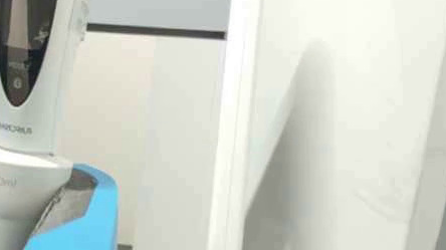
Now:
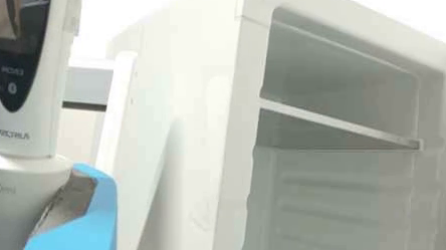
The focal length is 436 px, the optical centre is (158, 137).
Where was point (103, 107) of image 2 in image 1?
[221, 35]
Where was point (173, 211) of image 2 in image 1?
[314, 178]
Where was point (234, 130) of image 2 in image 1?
out of view
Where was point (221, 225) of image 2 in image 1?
[416, 213]
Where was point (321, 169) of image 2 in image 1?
out of view
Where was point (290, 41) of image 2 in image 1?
out of view
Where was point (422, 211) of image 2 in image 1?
out of view
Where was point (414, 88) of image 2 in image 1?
out of view
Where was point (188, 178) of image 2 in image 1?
[346, 136]
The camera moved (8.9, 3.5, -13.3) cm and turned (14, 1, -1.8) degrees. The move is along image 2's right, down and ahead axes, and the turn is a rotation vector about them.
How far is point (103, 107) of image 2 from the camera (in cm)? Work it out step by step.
In image 1: (221, 35)
Lens distortion: small
With the camera's turn undone = (221, 35) rotated by (-14, -1, 1.8) degrees = (213, 145)
Disparity in x = 213 - 103 = 110 px
Pixels from centre = 213 - 158 = 55 px
Depth = (focal length × move right - pixels from centre × move ahead) / disparity = (436 × 8.9 - 55 × (-13.3)) / 110 = (3880.4 - (-731.5)) / 110 = 4611.9 / 110 = 41.9 cm
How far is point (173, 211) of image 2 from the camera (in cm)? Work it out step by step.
In image 1: (314, 178)
Lens distortion: small
With the camera's turn undone = (314, 178) rotated by (-14, -1, 1.8) degrees = (311, 295)
Disparity in x = 311 - 173 = 138 px
Pixels from centre = 311 - 158 = 153 px
Depth = (focal length × move right - pixels from centre × move ahead) / disparity = (436 × 8.9 - 153 × (-13.3)) / 138 = (3880.4 - (-2034.9)) / 138 = 5915.3 / 138 = 42.9 cm
